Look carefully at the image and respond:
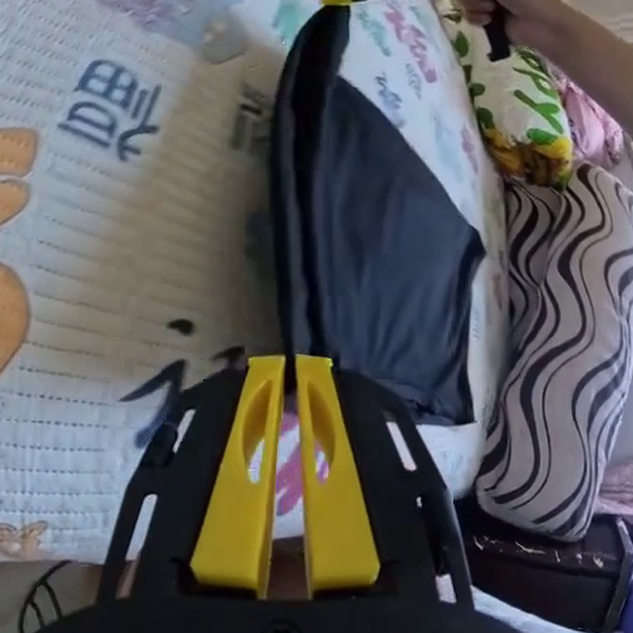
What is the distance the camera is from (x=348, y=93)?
372mm

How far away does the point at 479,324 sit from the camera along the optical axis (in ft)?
2.421

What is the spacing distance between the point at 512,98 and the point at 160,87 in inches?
43.97

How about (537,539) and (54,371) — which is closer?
(54,371)

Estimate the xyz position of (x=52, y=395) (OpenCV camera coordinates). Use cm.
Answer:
(-14.4, 4.1, 16.5)

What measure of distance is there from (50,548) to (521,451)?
826 millimetres

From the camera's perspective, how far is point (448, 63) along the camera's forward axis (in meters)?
0.864

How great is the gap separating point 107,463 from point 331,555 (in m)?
0.183

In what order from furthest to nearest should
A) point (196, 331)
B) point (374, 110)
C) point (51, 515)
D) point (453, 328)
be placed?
point (453, 328), point (374, 110), point (196, 331), point (51, 515)

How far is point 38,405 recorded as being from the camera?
6.21 inches

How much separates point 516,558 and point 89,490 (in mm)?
814

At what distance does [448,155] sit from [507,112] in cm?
49.0

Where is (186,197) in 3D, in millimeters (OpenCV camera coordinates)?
(-89, -85, 240)

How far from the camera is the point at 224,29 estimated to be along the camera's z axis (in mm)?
270

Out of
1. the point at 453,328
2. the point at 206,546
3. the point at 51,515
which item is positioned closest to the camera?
the point at 206,546

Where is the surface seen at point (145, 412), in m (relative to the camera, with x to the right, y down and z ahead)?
(-0.106, 0.058, 0.206)

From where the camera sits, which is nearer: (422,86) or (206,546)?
(206,546)

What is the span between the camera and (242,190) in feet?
0.911

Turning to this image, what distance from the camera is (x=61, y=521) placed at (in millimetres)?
161

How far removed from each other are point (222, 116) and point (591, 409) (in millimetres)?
903

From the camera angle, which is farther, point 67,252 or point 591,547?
point 591,547

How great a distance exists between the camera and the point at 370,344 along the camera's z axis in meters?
0.386

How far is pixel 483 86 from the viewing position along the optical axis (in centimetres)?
96.4
